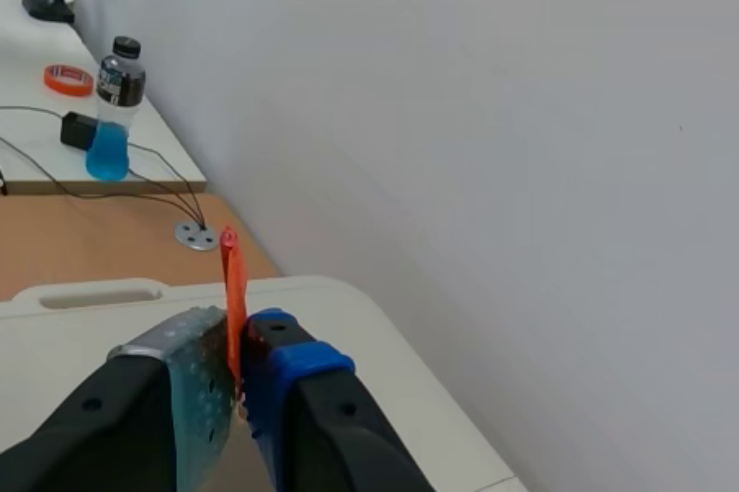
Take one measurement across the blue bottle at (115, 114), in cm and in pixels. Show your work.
Real size ~ 22.1 cm
Endpoints: (105, 180), (128, 38)
Apparent size = sqrt((128 - 105)**2 + (180 - 38)**2) = 144 px
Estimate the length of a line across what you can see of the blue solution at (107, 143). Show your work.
Real size ~ 9.1 cm
Endpoints: (107, 121), (107, 180)
Apparent size = 180 - 121 = 59 px
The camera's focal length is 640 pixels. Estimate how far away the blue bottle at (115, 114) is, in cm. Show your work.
Distance from the camera = focal length * real size / apparent size = 640 * 22.1 / 144 = 98.2 cm
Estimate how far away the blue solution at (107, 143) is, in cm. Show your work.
Distance from the camera = focal length * real size / apparent size = 640 * 9.1 / 59 = 98.7 cm
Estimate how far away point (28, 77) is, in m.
1.170
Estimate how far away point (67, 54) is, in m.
1.294
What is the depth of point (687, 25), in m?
0.516
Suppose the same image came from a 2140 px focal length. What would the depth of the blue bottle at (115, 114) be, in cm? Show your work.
Distance from the camera = focal length * real size / apparent size = 2140 * 22.1 / 144 = 328.4 cm
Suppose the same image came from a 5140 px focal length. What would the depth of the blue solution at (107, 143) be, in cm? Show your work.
Distance from the camera = focal length * real size / apparent size = 5140 * 9.1 / 59 = 792.8 cm
